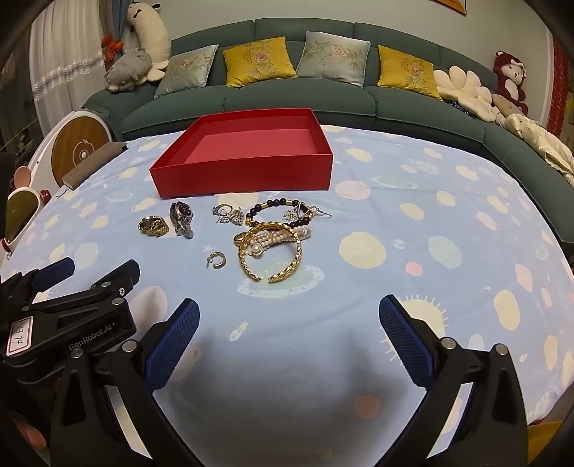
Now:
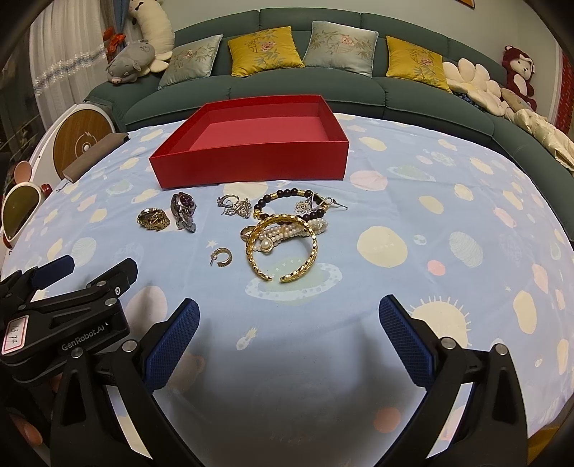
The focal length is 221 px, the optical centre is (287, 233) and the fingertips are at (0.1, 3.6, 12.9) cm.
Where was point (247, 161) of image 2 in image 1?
[239, 174]
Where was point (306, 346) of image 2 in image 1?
[292, 338]
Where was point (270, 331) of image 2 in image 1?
[259, 324]
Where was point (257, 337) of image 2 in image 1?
[247, 330]
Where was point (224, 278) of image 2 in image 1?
[218, 279]
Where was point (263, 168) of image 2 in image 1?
[255, 180]
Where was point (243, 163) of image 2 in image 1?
[236, 175]
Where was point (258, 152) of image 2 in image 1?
[250, 165]
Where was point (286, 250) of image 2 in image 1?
[274, 254]
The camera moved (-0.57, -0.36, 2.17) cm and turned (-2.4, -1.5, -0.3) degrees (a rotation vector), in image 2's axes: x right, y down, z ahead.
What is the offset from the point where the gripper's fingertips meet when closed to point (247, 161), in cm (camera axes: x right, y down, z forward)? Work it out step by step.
Same point in image 1: (239, 174)
Lens distortion: small
Corrected for the turn = (239, 174) rotated by (2.4, 1.5, 0.3) degrees = (245, 164)
Shift in y = 164 - 161 = 3 px, too small to triangulate
Depth by eye ~ 23.7 cm
Right of the camera ~ -4.5 cm
Down from the camera ~ -8.0 cm
Offset = (right, down, depth) - fingertips = (-4.5, -8.0, 23.7) - (0.1, 3.6, 12.9) = (-4.6, -11.6, 10.8) cm
Between the fingers? no
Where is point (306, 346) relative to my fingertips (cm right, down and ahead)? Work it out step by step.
Same point in image 1: (292, 338)
Lens distortion: too large to triangulate
Depth by eye ~ 13.3 cm
Right of the camera ~ 1.3 cm
Down from the camera ~ 7.6 cm
Offset = (right, down, depth) - fingertips = (1.3, 7.6, 13.3) - (0.1, 3.6, 12.9) = (1.2, 4.0, 0.4) cm
Between the fingers? no
